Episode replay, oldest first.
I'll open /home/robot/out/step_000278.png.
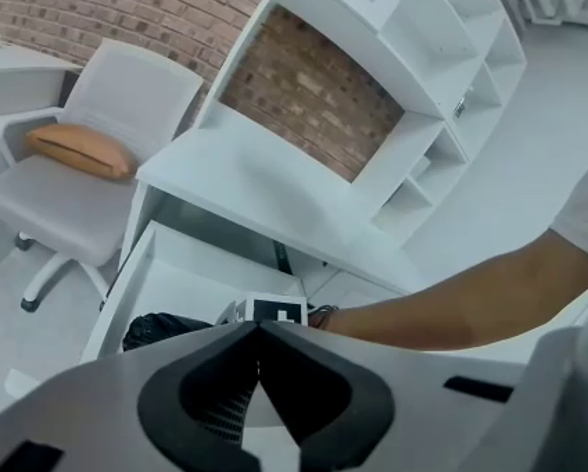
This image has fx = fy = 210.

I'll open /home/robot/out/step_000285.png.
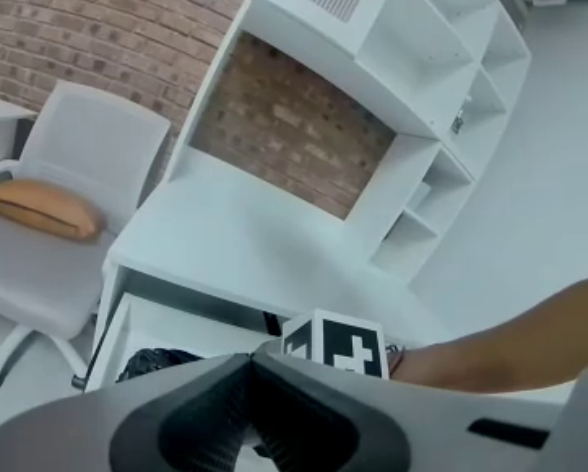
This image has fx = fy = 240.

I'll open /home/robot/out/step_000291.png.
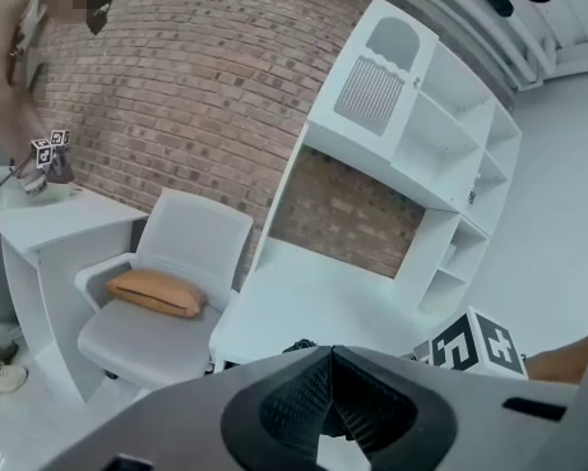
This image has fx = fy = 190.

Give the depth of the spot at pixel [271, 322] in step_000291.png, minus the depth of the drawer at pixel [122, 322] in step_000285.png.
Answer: 99 mm
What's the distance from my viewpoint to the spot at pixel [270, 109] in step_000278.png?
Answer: 752 mm
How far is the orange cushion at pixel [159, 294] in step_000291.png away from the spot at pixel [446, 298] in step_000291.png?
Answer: 1297 mm
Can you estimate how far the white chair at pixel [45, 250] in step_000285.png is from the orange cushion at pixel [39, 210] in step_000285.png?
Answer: 114 mm
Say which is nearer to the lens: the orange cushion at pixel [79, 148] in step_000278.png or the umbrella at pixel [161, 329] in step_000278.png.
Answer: the umbrella
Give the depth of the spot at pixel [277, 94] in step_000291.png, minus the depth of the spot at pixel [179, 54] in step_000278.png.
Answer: 248 mm
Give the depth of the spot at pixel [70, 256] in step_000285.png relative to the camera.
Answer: 512 mm
